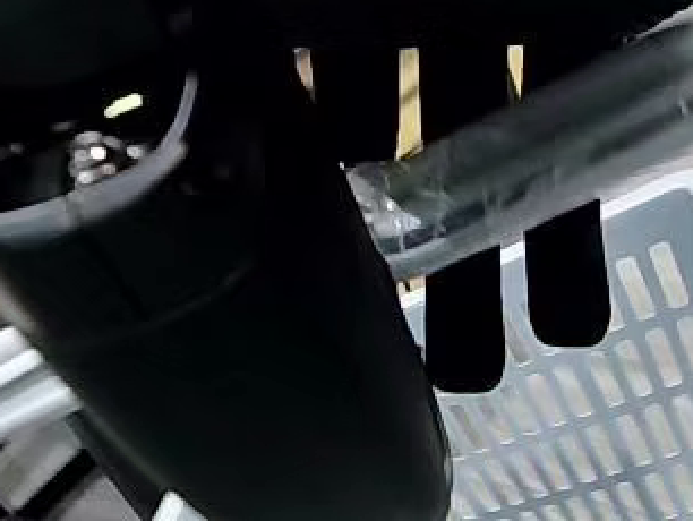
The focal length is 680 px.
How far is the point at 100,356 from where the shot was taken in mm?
64

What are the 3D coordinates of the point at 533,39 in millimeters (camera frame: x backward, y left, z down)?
(-79, -22, -26)

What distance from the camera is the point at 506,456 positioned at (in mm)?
385

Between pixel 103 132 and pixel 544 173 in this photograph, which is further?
pixel 544 173

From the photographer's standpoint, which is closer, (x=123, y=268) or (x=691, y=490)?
(x=123, y=268)

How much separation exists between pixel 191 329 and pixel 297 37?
0.031 m

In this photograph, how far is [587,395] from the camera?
13.31 inches

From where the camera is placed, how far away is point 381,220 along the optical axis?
9.6 centimetres

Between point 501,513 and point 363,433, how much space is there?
367mm

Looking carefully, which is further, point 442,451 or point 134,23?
point 442,451

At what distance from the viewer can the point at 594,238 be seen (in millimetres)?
108

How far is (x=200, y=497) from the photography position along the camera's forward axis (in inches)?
3.06

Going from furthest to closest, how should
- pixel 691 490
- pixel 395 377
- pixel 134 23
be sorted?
pixel 691 490
pixel 395 377
pixel 134 23

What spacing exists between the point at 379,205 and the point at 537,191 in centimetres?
2.2

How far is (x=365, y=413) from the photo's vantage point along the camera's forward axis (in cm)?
7.6

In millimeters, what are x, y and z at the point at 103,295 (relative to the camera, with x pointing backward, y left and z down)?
(-60, 20, 3)

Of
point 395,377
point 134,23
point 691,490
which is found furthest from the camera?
point 691,490

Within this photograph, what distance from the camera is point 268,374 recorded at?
0.069 metres

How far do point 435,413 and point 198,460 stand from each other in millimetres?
31

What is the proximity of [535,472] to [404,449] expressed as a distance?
12.96 inches

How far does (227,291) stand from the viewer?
0.203 ft

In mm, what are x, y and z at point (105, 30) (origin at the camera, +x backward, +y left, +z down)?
(-56, 19, -18)
